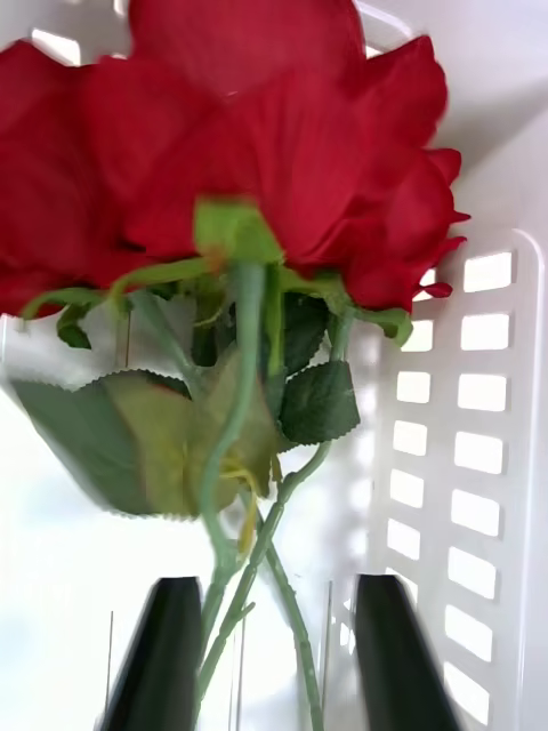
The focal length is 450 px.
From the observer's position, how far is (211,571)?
208 mm

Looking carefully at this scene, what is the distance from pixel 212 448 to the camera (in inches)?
5.24

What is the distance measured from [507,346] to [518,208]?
0.179ft

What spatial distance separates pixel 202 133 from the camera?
0.10 metres

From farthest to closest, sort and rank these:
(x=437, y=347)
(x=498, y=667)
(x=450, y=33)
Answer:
(x=437, y=347) > (x=498, y=667) > (x=450, y=33)

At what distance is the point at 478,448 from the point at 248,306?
0.405ft

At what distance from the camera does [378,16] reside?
0.448 ft

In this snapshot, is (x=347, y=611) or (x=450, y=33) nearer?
(x=450, y=33)

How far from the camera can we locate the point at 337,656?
0.23m

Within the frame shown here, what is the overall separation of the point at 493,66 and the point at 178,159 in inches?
4.82

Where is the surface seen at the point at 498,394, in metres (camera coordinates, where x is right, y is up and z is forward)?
(0.093, -0.011, 0.181)

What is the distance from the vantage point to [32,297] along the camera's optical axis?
0.13 m

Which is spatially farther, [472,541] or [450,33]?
[472,541]

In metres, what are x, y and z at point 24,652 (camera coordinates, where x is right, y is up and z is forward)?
(-0.098, -0.115, 0.179)

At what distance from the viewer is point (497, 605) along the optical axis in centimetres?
17.3

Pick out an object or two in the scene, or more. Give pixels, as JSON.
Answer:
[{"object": "red flowers", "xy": [262, 150]}]

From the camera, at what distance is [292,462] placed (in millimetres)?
227

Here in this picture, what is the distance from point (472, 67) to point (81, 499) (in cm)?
22.1
